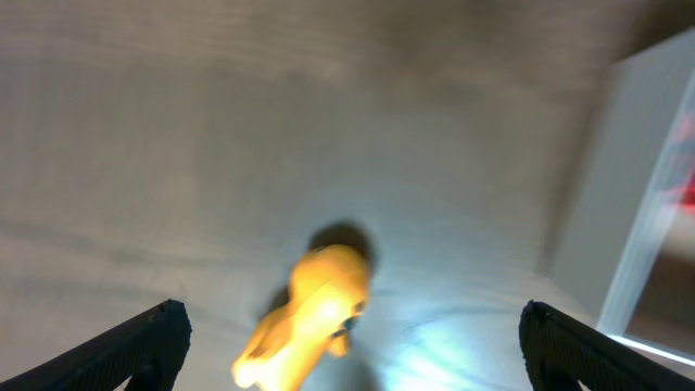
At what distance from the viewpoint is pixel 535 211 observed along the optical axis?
29.8 centimetres

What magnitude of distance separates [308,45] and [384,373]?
0.31m

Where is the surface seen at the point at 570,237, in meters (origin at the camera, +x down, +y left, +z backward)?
(0.035, -0.185, -0.294)

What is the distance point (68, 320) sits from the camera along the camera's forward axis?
1.246ft

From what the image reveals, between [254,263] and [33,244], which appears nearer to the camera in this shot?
[254,263]

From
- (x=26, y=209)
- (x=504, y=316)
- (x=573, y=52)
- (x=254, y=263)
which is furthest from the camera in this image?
(x=26, y=209)

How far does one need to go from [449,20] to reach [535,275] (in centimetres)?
22.9

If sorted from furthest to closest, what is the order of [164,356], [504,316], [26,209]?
[26,209], [504,316], [164,356]

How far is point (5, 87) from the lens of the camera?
0.36 metres

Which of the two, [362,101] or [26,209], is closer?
[362,101]

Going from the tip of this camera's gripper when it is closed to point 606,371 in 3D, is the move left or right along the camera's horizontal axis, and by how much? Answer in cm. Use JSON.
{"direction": "right", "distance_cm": 4.6}

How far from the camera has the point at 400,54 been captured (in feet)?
0.99

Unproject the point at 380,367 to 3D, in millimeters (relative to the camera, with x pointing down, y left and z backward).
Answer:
(163, -29, -333)

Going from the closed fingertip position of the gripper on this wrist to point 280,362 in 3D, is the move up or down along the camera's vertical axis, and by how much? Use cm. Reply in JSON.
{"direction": "down", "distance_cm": 9.4}

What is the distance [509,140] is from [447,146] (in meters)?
0.05

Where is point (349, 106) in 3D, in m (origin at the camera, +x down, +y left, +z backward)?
(-0.079, 0.001, -0.312)

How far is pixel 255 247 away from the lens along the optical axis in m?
0.34

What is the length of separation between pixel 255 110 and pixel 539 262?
285 mm

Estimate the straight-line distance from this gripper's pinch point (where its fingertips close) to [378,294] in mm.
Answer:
239

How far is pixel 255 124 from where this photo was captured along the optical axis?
0.33 metres

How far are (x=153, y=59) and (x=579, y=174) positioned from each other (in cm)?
39.7

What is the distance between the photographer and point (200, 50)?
0.33m

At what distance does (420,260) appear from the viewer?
31.7 centimetres

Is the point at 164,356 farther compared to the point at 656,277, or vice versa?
the point at 656,277

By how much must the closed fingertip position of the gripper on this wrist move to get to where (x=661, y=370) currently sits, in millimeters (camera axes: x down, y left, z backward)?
(-5, -52, 38)

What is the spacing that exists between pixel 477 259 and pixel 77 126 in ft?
1.35

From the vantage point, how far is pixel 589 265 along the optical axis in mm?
254
